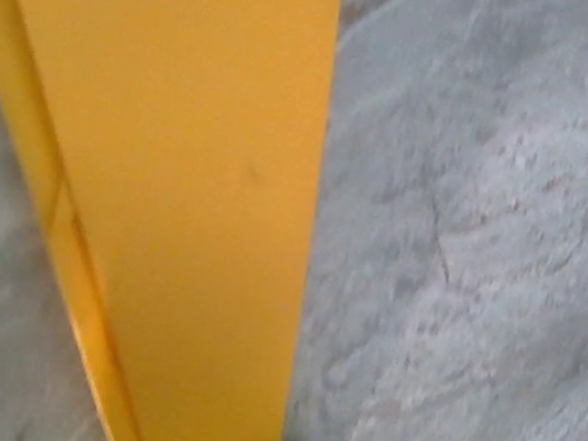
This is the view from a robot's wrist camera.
Where along the depth axis is the paper at (177,142), counting from the camera in inches? Tell me briefly.
Relative to the camera, the paper at (177,142) sits at a depth of 2.8 in.

Which of these two is further from the camera: pixel (47,253), pixel (448,248)? Tell me briefly.
Of pixel (47,253) and pixel (448,248), the one farther from the camera is pixel (448,248).

what is distance between pixel (47,253) and the paper at (177,142)
Report lengths in inches. Tell me briefly.
Between pixel (47,253) and the paper at (177,142), the distance is 0.7 in.

